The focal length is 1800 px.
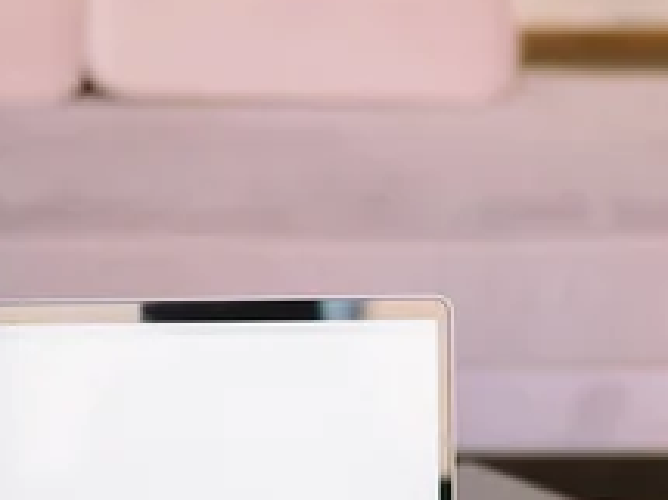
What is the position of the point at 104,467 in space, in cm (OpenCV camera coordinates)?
(-15, 14, 117)

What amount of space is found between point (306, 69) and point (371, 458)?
1.61 metres

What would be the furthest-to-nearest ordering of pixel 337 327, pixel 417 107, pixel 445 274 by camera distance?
pixel 417 107 → pixel 445 274 → pixel 337 327

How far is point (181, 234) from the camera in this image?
2.11m

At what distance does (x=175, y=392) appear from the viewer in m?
1.17

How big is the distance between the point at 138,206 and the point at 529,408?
0.53 meters

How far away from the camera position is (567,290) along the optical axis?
83.2 inches

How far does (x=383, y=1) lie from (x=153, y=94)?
1.22ft

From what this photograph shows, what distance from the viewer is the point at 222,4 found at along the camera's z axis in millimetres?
2718

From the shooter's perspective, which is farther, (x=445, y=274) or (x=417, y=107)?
(x=417, y=107)

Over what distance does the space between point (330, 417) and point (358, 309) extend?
0.24 feet

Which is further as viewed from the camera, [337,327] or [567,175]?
[567,175]

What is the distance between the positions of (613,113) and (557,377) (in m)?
0.66

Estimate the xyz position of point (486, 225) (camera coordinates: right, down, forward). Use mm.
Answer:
(180, -29, 2127)

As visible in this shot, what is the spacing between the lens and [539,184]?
228 centimetres

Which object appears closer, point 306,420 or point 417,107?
point 306,420

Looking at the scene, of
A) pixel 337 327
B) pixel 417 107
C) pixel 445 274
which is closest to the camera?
pixel 337 327

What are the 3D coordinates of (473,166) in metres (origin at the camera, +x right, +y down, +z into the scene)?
(0.18, -0.11, 2.37)

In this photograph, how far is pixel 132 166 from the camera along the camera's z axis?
2.35m

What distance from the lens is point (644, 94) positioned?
9.32 feet

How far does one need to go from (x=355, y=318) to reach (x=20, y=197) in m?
1.12

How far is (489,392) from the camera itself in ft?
7.08

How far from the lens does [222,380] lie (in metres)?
1.17
